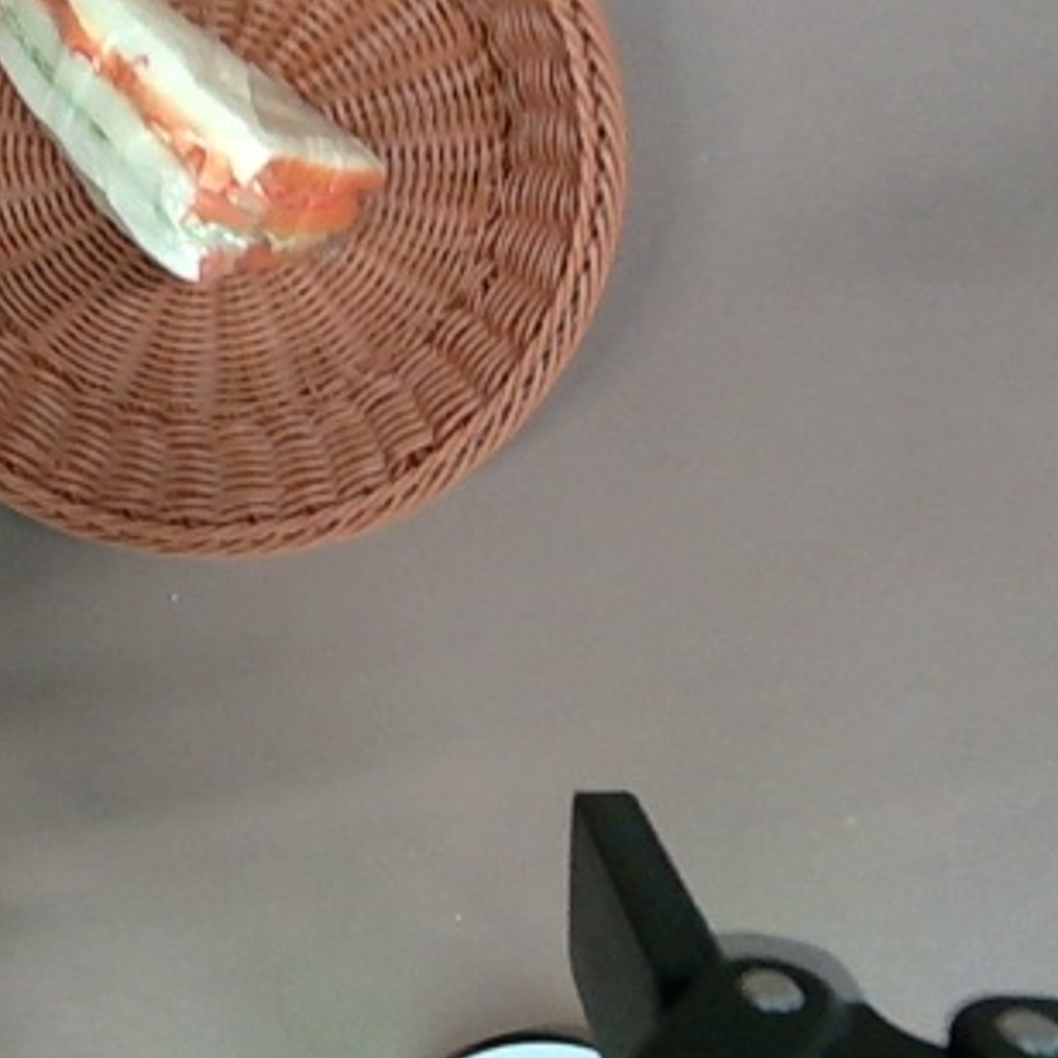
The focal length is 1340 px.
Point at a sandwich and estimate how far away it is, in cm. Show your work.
Position in the image: (214, 166)
Edge pixels: (97, 196), (215, 39)
Apparent size = sqrt((215 - 97)^2 + (196 - 39)^2) = 196 px
True size: about 6.8 cm
Distance = focal length * true size / apparent size = 1340 * 6.8 / 196 = 46.5 cm
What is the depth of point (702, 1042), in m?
0.10
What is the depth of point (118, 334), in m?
0.52
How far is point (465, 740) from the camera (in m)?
0.58
